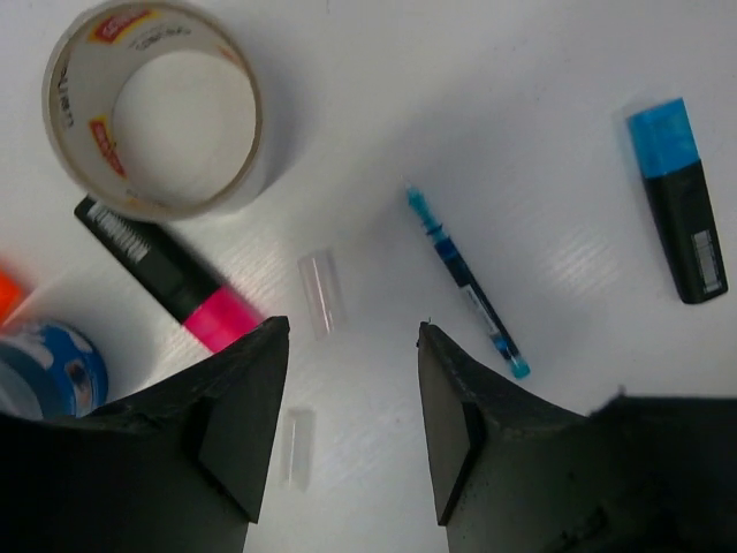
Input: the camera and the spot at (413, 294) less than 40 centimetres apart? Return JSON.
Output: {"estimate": true}
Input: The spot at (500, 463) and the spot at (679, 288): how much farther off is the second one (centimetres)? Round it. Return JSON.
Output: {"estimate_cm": 18}
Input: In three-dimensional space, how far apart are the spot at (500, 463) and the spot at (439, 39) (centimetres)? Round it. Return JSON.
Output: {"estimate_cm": 22}
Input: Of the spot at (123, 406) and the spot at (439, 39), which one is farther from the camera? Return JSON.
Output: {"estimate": "spot at (439, 39)"}
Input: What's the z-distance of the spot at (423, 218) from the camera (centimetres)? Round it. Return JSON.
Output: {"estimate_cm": 22}
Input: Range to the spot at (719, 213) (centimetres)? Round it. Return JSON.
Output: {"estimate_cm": 24}
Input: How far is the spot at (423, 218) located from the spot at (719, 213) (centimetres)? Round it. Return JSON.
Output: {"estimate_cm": 16}
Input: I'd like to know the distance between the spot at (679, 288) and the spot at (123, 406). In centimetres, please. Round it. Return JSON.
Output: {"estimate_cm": 26}
